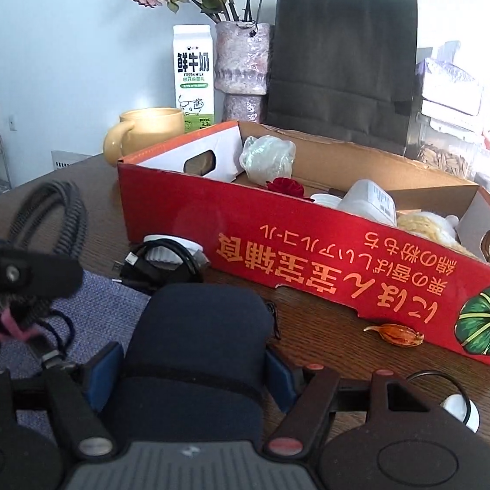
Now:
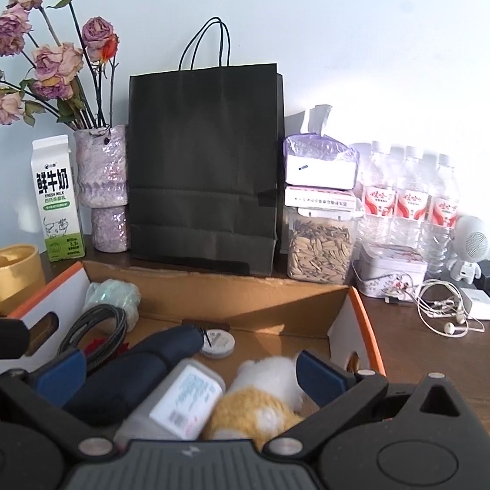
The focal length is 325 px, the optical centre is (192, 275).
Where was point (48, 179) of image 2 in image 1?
[189, 60]
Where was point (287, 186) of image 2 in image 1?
[423, 99]
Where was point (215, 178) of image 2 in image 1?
[355, 82]
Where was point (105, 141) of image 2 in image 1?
[251, 34]
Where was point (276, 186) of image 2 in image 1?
[412, 98]
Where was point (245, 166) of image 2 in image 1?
[385, 76]
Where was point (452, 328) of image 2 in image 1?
out of view
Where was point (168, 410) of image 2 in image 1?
[374, 204]
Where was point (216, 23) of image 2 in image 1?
out of view
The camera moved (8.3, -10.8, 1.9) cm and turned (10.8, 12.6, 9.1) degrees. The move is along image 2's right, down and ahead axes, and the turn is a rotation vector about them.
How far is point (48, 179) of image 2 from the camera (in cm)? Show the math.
Match in image 1: (189, 60)
Lens distortion: too large to triangulate
Estimated depth: about 52.3 cm
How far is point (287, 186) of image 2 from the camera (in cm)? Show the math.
Match in image 1: (423, 99)
Lens distortion: too large to triangulate
Estimated depth: about 42.3 cm
